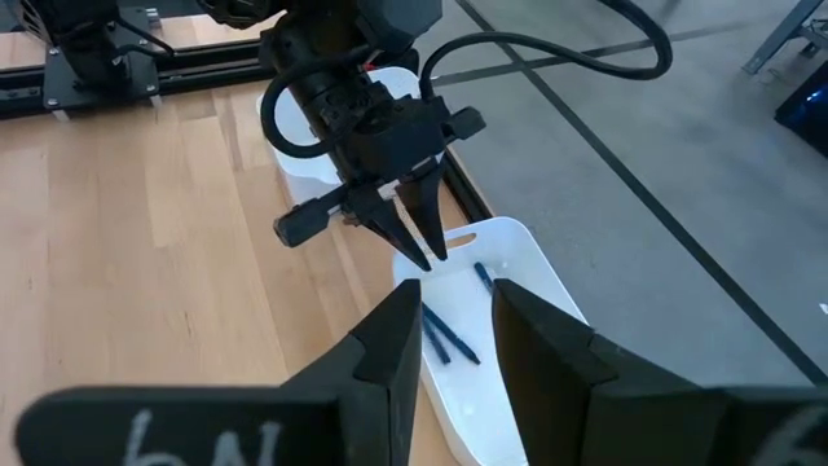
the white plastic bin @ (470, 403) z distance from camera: 14.9 inches
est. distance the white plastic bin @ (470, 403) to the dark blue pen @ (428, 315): 3.6 inches
